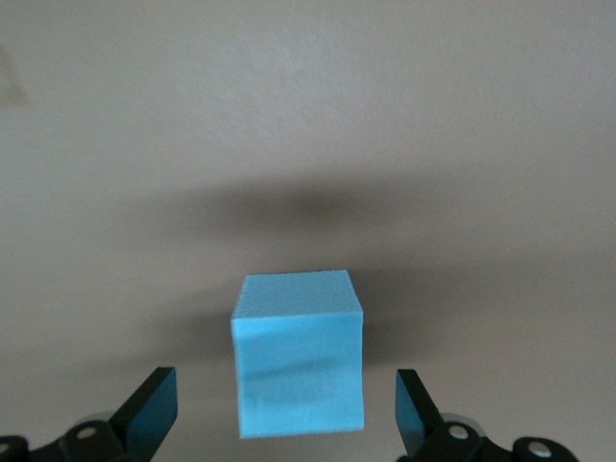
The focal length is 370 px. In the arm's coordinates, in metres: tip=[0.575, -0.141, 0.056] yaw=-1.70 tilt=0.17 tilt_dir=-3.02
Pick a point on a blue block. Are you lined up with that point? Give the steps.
Blue block: at (295, 321)
Where the gripper would land: (287, 364)
Error right in the picture ~ 0.004 m
Error up in the picture ~ 0.021 m
Picture right, in the arm's axes = (cos(yaw), sin(yaw)) = (cos(-1.70), sin(-1.70)) = (-0.129, -0.992)
Picture up, in the arm's axes = (-sin(yaw), cos(yaw)) = (0.992, -0.129)
Move = error right * picture right + error up * picture up = 0.004 * (-0.129, -0.992) + 0.021 * (0.992, -0.129) = (0.020, -0.007) m
Target = tip + move = (0.575, -0.141) + (0.020, -0.007) = (0.595, -0.148) m
Length of the move = sqrt(0.020**2 + (-0.007)**2) = 0.021 m
Lined up (within 0.02 m)? 0.021 >= 0.02, so no
